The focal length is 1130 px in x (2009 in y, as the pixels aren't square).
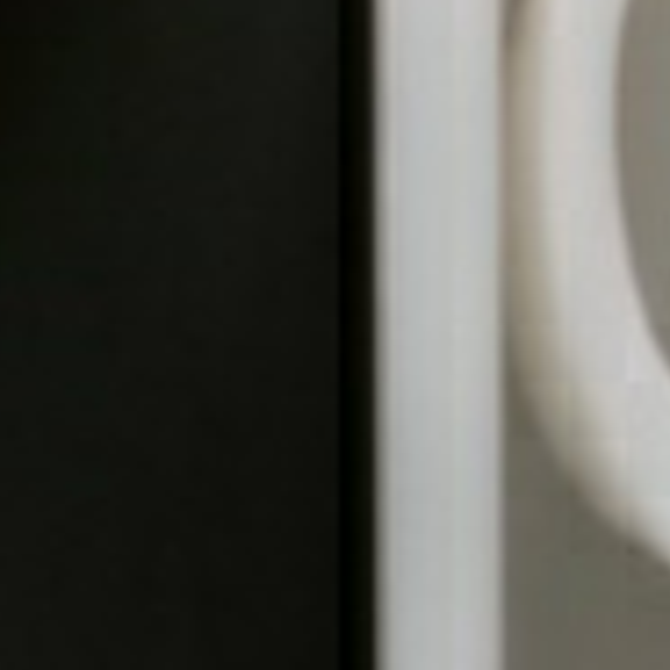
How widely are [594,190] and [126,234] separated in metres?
0.042

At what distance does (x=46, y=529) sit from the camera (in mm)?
103

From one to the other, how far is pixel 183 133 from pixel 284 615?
1.03 inches

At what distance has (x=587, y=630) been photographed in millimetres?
128

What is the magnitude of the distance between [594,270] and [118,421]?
4.3cm

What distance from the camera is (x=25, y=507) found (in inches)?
4.08

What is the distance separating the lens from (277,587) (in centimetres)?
10.3

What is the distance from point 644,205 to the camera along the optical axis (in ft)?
0.419

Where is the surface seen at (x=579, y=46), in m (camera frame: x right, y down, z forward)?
(0.021, -0.014, 0.099)

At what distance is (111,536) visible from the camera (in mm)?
103

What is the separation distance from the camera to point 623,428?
0.099 meters

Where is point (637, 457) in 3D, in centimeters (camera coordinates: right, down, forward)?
(2.6, 0.6, 9.9)

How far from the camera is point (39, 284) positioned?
0.104 meters

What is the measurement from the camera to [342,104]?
0.104 m

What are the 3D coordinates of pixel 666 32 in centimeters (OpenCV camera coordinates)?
(3.7, -1.9, 12.7)
